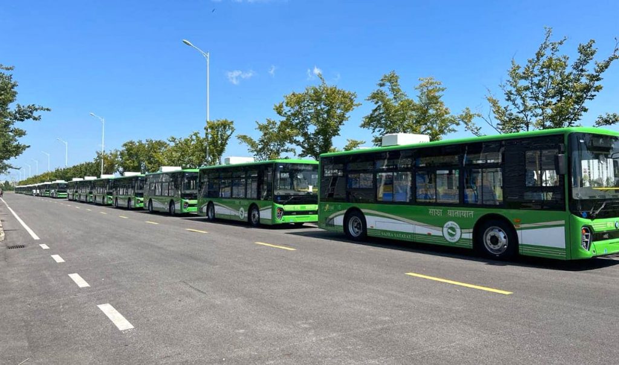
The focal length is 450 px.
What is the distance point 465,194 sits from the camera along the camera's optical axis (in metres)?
10.9

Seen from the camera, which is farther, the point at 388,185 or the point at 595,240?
the point at 388,185

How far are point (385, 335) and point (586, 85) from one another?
14.7 meters

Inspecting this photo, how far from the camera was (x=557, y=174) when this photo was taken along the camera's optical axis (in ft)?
29.0

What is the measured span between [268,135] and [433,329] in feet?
94.8

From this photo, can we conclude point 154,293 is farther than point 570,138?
No

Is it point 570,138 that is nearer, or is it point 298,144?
point 570,138

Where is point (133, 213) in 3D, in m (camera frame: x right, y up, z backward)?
(-12.63, -2.19, -32.19)

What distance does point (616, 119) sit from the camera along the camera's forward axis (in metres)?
15.2

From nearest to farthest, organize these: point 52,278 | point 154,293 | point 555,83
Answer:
point 154,293, point 52,278, point 555,83

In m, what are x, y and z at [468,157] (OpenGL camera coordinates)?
(3.82, 0.60, -10.82)

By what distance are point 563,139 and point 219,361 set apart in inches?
315

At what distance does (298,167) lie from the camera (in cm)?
1866

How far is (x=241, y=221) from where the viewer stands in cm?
2145

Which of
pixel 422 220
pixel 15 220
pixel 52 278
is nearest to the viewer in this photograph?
pixel 52 278

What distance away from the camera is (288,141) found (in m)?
27.9

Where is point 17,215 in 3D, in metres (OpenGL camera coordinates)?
(-18.62, -2.10, -28.59)

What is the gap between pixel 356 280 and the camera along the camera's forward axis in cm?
780

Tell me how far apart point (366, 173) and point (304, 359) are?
395 inches

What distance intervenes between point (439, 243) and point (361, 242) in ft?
10.1

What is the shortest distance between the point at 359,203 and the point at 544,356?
10.0 meters

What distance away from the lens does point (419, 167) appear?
12.1m

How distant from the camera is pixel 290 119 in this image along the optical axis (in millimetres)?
26906
